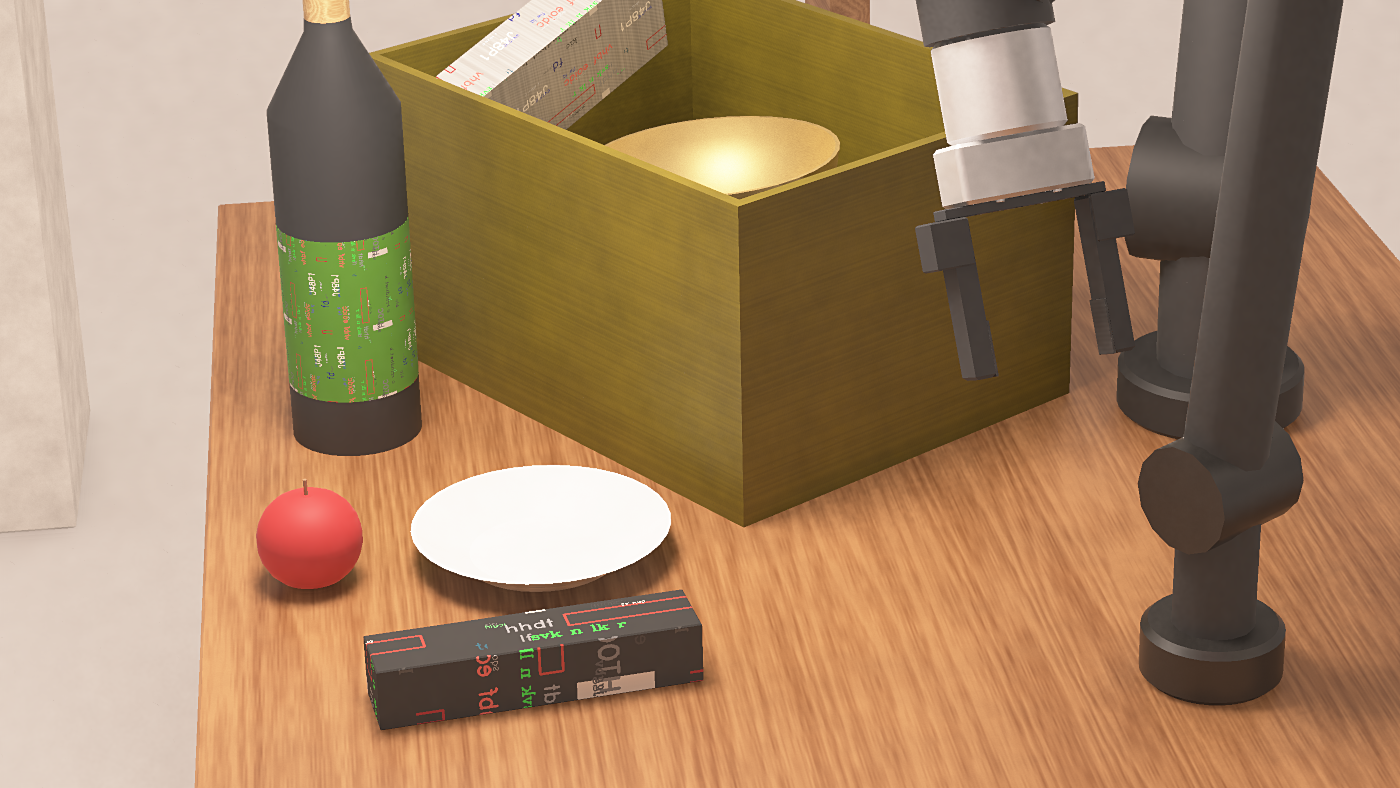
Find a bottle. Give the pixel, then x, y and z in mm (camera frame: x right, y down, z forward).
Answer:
(343, 243), at (-233, -98, 2041)

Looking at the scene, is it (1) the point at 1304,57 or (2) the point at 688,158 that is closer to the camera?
(1) the point at 1304,57

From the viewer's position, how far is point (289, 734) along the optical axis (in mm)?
1778

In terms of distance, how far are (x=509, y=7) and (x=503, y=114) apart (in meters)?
3.465

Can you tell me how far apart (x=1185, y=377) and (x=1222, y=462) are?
1.251 feet

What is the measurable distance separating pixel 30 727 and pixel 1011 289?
61.39 inches

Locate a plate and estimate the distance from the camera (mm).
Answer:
(541, 526), 1997 mm

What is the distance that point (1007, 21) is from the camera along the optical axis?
1708mm

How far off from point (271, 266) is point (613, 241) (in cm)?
48.3

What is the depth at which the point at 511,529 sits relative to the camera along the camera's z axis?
199.4cm

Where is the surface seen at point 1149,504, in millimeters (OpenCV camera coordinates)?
(254, 62, 1766)

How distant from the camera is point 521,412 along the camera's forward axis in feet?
7.089

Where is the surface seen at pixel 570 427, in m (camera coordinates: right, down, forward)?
(-0.088, 0.023, 2.119)

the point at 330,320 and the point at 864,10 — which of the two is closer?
the point at 330,320

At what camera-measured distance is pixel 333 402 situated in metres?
2.090

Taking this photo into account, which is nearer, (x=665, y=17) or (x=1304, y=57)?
(x=1304, y=57)

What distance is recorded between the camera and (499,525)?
199.9cm

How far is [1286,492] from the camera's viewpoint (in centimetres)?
175.8

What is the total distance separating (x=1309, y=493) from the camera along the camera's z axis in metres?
2.024
